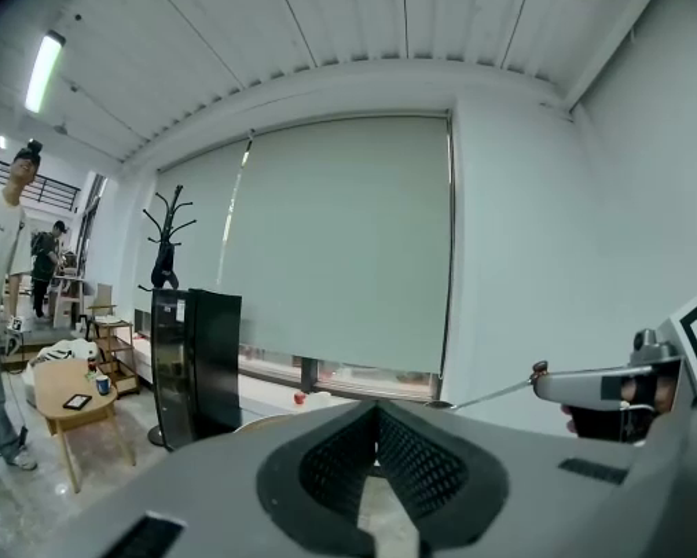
<question>How far into the scene is the black cabinet, counting from the camera (cm)?</question>
<answer>91.7</answer>
